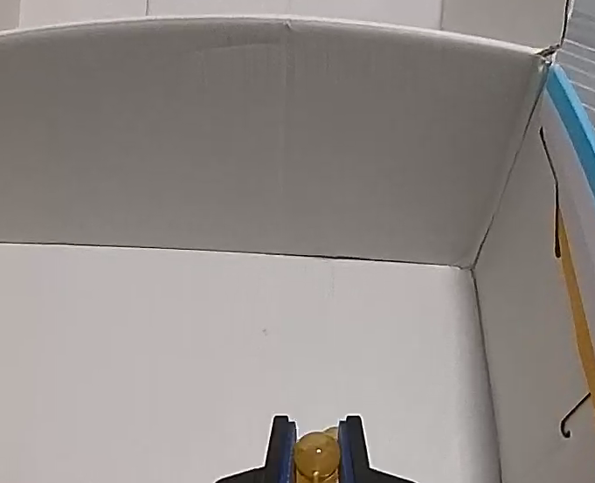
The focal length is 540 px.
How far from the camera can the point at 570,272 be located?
0.142 m

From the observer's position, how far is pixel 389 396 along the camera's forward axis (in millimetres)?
207

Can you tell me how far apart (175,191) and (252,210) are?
35mm

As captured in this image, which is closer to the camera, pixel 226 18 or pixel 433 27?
pixel 226 18

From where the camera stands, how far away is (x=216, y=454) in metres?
0.189

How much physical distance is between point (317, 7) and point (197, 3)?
9.1cm

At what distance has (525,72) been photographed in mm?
172

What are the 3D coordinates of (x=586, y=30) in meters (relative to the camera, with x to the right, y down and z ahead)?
(0.320, -0.249, 0.512)

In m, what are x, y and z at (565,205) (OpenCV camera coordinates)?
(0.081, -0.013, 0.149)

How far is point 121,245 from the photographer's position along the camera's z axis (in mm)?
256

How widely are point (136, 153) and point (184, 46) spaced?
0.054m

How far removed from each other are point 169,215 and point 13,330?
92 mm

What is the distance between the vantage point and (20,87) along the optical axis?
0.190 metres

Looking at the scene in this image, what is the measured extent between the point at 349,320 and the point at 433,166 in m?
0.075

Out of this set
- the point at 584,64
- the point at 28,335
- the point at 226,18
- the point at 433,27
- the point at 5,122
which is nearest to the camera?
the point at 226,18

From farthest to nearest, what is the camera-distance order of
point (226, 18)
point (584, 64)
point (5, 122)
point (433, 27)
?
point (584, 64)
point (433, 27)
point (5, 122)
point (226, 18)

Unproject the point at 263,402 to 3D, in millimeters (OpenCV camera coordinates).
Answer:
(-14, 63, 205)

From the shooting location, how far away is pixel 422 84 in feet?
0.597

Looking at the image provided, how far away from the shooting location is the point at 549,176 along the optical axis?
0.163m

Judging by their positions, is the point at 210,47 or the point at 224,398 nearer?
the point at 210,47

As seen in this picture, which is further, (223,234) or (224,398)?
(223,234)

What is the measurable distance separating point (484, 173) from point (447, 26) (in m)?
0.192

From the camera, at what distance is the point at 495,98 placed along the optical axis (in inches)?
7.16
